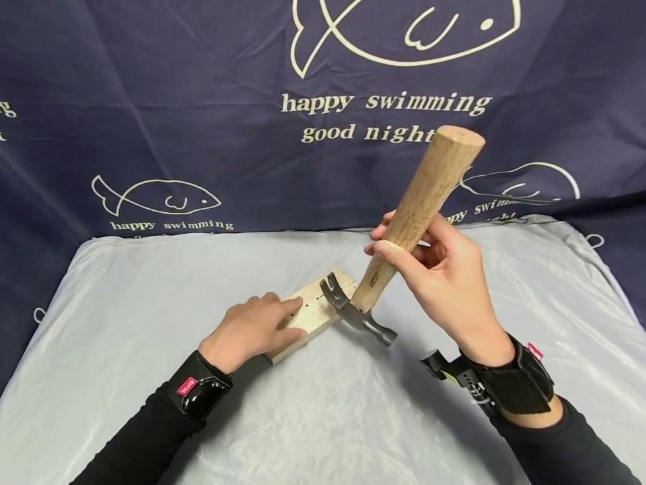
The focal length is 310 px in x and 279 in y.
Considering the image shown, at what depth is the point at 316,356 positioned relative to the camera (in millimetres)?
510

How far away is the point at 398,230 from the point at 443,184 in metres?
0.067

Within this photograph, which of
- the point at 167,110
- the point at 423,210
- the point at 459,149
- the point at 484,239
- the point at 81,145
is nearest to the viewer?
the point at 459,149

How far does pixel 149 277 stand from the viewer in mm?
590

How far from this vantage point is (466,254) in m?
0.296

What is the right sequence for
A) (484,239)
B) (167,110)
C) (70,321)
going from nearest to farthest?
(167,110) → (70,321) → (484,239)

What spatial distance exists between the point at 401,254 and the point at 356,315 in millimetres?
171

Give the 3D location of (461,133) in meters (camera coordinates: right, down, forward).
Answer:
(0.099, -0.087, 0.240)

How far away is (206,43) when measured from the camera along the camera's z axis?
33.5cm

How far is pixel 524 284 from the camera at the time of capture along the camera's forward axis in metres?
0.622

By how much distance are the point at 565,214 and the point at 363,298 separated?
0.555 meters

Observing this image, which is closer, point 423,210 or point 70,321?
point 423,210

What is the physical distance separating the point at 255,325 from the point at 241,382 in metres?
0.148

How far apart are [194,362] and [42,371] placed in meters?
0.326

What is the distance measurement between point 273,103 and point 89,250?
0.527 m

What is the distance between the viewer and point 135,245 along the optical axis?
0.639 m

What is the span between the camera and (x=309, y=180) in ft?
1.697

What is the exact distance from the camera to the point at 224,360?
345 mm

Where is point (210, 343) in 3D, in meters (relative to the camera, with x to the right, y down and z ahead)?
(-0.133, 0.133, 0.358)

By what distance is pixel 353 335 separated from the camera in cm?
54.0

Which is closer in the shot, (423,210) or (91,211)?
(423,210)

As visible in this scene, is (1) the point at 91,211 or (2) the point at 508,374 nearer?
(2) the point at 508,374

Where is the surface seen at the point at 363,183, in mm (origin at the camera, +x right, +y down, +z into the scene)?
(64, -106, 520)
